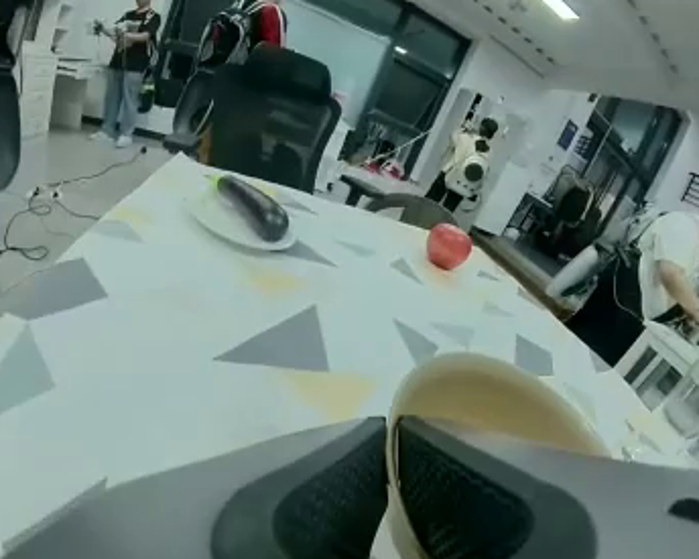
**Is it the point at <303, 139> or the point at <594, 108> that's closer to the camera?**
the point at <303, 139>

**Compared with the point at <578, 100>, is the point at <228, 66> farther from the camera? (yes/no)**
no

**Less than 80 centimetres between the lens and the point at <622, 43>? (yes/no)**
no

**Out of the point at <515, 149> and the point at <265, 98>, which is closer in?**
the point at <265, 98>

